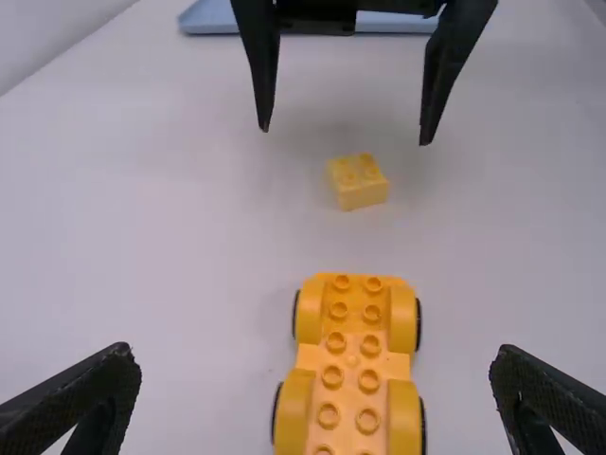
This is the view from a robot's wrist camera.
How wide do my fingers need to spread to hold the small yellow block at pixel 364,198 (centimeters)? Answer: 3.5
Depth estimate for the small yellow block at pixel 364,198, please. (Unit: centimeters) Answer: 25.1
